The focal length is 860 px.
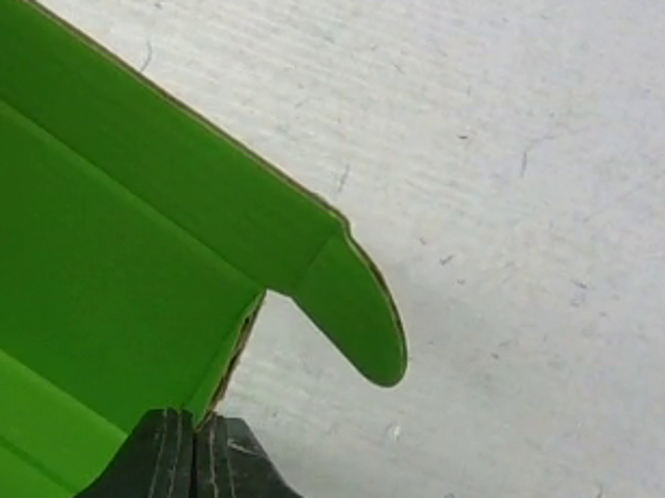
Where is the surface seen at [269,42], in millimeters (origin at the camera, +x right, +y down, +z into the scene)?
(-19, -61, 258)

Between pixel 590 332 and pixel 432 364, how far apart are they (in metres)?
0.044

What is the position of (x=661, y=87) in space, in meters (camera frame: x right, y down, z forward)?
(0.096, -0.047, 0.272)

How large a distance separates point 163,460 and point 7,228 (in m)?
0.073

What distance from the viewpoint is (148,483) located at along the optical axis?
0.094m

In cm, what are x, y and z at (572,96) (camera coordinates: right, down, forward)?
(6.9, -4.4, 26.6)

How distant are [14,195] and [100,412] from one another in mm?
58

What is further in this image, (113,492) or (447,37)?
(447,37)

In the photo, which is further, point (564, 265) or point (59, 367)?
point (564, 265)

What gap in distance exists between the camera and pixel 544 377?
0.234 metres

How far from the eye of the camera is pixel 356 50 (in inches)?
10.28

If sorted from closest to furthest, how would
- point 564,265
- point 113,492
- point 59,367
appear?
point 113,492 → point 59,367 → point 564,265

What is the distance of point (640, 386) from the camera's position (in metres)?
0.237

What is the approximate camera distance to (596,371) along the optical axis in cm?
23.7

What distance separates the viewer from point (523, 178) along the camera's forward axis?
0.833 ft

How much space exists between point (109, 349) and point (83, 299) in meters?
0.013

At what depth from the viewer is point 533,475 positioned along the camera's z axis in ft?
0.734

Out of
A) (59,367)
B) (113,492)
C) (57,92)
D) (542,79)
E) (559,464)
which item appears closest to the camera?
(113,492)

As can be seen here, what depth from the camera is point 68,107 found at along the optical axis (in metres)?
0.131

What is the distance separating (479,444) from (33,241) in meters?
0.127

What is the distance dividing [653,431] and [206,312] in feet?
0.457

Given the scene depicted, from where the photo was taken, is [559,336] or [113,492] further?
[559,336]

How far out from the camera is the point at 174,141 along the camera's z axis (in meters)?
0.126
